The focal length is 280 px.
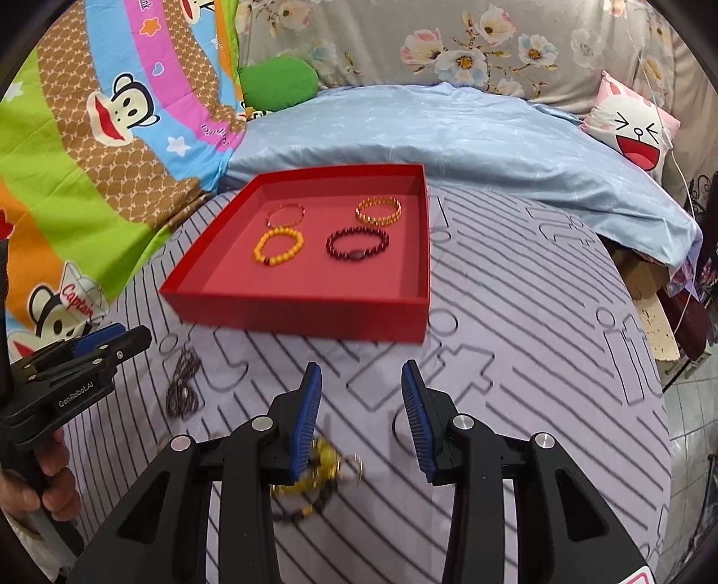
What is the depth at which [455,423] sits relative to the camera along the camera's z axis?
75 mm

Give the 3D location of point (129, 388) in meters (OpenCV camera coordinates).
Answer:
(-0.236, 0.088, 0.199)

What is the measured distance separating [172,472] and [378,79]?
4.271 ft

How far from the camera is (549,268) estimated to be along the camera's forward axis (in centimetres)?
24.3

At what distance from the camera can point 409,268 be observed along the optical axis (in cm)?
26.1

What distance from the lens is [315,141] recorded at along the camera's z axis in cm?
47.1

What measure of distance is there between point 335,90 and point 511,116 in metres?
0.729

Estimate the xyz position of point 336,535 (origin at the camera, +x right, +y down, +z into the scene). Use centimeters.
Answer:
(-1.5, 14.2, 12.4)

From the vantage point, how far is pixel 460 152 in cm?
40.1

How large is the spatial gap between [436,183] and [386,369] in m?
0.375

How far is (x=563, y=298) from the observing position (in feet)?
0.707

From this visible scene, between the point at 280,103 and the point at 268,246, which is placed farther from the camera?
the point at 280,103

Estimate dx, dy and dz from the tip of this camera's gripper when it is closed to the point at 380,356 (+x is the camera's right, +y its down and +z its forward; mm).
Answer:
(14, 4, 75)

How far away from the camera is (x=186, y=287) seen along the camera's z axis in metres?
0.250

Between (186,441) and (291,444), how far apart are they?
0.033m

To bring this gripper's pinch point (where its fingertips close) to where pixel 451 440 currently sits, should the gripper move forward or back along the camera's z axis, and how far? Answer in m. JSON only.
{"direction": "back", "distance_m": 0.056}

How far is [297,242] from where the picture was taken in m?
0.302

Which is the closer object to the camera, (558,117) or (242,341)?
(242,341)

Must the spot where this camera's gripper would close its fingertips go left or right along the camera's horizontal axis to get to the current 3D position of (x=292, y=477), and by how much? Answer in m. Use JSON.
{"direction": "left", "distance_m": 0.020}

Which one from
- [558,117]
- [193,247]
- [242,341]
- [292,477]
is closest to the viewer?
[292,477]

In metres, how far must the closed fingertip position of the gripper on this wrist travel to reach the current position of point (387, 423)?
0.063

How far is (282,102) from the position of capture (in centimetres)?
83.6

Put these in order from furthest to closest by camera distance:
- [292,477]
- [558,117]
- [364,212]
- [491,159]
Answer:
[558,117] > [491,159] > [364,212] > [292,477]

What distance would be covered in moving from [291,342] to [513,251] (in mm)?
242

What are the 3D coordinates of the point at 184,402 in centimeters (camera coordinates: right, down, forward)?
(-14.7, 8.4, 18.7)

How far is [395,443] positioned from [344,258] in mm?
183
